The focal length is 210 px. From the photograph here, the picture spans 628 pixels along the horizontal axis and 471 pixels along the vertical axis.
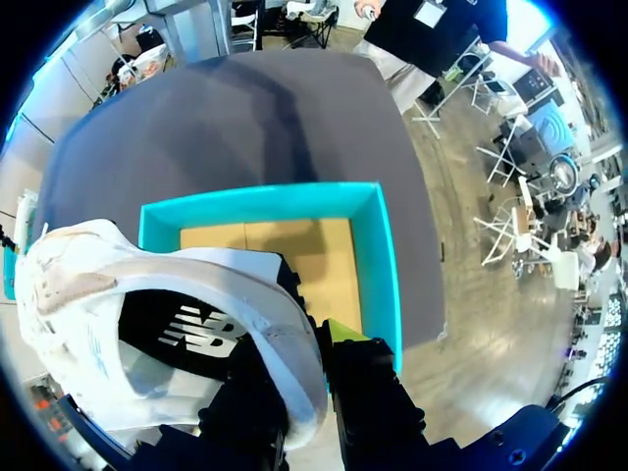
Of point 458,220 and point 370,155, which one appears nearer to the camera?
point 370,155

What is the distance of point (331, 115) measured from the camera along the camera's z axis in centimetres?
47.1

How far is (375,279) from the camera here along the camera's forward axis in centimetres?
33.1

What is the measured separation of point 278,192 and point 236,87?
0.443m

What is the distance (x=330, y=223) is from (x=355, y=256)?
85 millimetres

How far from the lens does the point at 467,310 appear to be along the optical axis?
51.93 inches

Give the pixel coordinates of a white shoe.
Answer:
[99,325]

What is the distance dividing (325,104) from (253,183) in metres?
0.302

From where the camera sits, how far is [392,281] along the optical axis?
10.88 inches

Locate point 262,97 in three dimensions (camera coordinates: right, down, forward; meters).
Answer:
(-0.134, -0.385, 0.453)

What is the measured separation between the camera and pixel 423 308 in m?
0.425

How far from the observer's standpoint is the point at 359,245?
1.272ft

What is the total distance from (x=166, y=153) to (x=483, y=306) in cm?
232.6

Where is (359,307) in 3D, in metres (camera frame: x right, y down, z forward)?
(0.096, 0.135, 0.396)

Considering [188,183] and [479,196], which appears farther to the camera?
[479,196]

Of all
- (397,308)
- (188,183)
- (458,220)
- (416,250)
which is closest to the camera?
(397,308)

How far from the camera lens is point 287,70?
1.588 feet

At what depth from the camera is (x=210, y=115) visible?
42.4 cm
